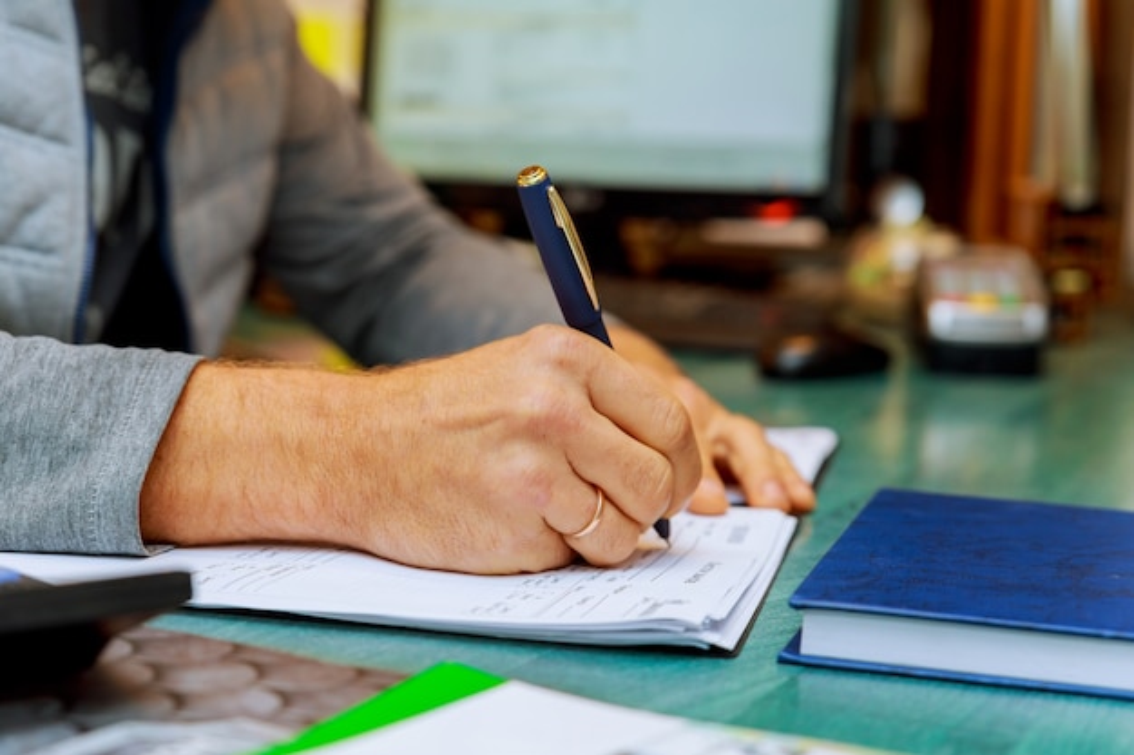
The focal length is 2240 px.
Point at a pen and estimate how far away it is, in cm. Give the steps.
Pixel: (564, 263)
Edges: (528, 169), (669, 535)
Size in pixels = √((669 − 528)² + (535 − 169)²) = 392 px
Actual size ≈ 13.0 cm
Distance = focal length × actual size ÷ size in pixels = 2240 × 13.0 ÷ 392 = 74.3 cm
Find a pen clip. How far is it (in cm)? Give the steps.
Pixel: (573, 241)
Edges: (549, 187), (596, 310)
Size in pixels = √((596 − 549)² + (310 − 187)²) = 132 px
Actual size ≈ 4.4 cm
Distance = focal length × actual size ÷ size in pixels = 2240 × 4.4 ÷ 132 = 74.7 cm
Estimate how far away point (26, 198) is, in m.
0.935
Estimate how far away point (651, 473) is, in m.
0.743
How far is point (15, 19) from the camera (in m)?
0.932
